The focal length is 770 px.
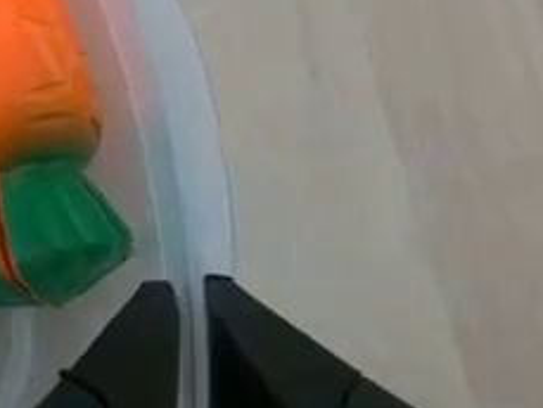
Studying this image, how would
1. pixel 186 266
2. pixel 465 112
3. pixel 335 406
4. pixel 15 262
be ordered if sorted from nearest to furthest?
1. pixel 335 406
2. pixel 15 262
3. pixel 186 266
4. pixel 465 112

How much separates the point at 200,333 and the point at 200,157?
0.226ft

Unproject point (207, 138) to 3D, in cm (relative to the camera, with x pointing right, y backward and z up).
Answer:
(-1.4, -16.0, 1.4)

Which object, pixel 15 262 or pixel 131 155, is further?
pixel 131 155

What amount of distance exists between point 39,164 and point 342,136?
0.234 ft

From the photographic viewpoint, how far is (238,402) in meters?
0.082

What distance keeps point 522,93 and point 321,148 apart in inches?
1.80

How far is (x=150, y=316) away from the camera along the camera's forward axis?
8.8 cm

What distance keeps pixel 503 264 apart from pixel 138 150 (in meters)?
0.077

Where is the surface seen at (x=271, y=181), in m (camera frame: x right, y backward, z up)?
(-0.001, -0.160, 0.005)

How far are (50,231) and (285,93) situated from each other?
0.069 metres

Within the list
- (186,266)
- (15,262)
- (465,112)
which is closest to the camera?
(15,262)

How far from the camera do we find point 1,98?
0.360 feet

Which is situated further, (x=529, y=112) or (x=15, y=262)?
(x=529, y=112)

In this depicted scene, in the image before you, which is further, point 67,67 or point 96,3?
point 96,3

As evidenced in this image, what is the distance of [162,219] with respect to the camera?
154mm

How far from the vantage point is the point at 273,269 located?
6.18 inches

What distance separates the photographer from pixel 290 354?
8.1cm

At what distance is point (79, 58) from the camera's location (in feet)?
0.388

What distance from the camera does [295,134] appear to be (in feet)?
0.537

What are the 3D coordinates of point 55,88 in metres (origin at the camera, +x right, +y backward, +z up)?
(-0.033, -0.114, 0.018)

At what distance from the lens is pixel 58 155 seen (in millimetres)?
117
